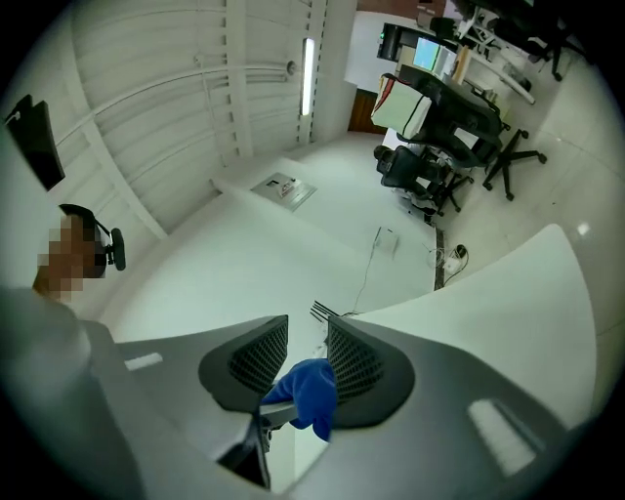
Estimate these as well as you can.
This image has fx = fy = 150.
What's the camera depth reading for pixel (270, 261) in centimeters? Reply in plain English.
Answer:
125.9 cm.
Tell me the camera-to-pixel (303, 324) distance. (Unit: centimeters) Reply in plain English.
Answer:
101.7 cm, roughly.
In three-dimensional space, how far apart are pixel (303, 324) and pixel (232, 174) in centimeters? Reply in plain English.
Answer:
Around 182.4 cm.
